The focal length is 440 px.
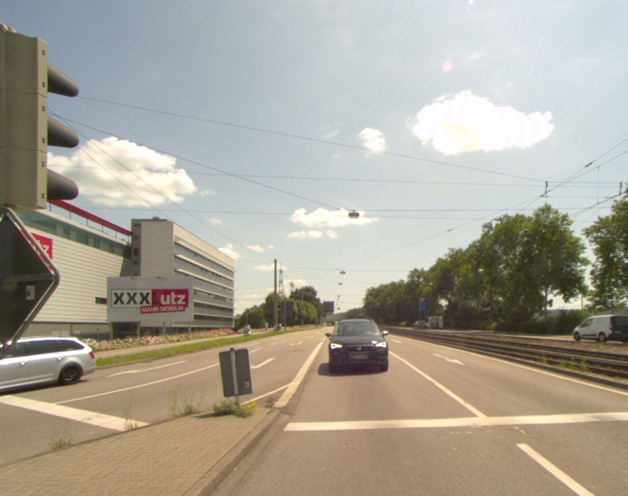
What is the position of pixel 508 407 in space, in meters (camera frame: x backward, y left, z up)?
(-7.03, -3.46, -2.79)

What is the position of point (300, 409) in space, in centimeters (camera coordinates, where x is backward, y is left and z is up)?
(-810, 25, -313)

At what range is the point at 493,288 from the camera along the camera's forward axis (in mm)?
74519

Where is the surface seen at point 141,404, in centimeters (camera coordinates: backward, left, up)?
(-945, 371, -344)

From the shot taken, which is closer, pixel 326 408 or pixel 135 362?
pixel 326 408

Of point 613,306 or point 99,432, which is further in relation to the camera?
point 613,306

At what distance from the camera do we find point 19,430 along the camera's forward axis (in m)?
7.58

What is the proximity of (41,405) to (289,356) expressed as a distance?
11243 millimetres

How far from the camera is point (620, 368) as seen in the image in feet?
42.9

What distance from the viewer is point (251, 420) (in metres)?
6.59

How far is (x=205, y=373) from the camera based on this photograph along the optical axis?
14.9 metres

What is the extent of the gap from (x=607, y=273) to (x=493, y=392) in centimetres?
3692

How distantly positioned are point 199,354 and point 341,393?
51.9ft

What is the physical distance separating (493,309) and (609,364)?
59767 mm

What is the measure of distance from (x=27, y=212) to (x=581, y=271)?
58820 millimetres

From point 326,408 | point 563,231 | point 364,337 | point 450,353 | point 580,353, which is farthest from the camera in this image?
point 563,231

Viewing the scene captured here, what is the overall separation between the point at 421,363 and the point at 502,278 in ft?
170

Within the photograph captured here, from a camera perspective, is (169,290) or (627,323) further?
(169,290)

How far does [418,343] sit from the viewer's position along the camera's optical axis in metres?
26.7

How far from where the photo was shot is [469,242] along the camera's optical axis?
6354cm

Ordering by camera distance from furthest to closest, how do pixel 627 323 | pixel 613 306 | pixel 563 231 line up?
pixel 563 231 → pixel 613 306 → pixel 627 323

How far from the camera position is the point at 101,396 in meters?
11.0

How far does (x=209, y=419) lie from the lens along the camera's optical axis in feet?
23.0
